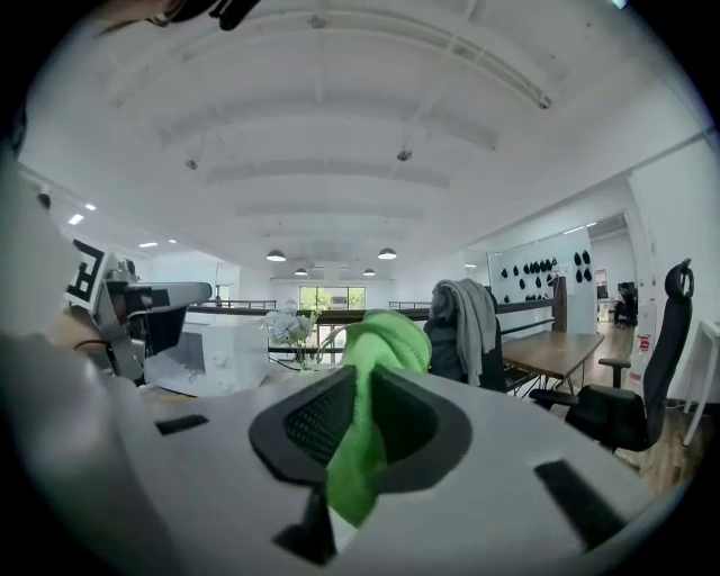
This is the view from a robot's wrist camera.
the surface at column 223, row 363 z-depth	0.3 meters
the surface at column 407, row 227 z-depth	5.3 meters
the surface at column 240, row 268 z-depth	5.2 meters
